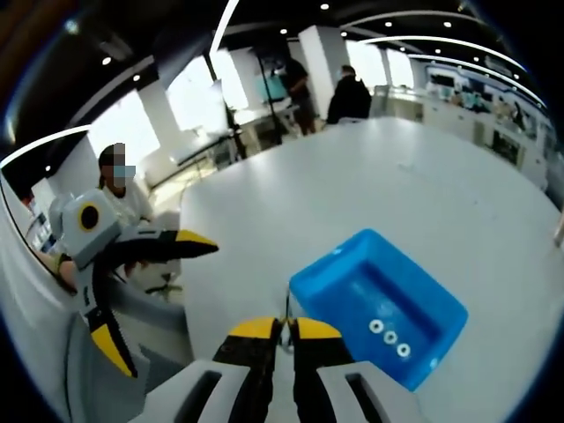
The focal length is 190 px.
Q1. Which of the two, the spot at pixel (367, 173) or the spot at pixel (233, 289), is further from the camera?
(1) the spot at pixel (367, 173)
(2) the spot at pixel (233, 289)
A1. (1)

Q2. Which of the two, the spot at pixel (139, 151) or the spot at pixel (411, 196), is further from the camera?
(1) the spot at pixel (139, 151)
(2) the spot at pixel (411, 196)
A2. (1)

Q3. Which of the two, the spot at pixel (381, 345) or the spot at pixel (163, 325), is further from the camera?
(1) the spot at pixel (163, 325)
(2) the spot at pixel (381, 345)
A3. (1)

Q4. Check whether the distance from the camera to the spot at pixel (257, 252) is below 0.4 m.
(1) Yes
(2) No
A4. (1)

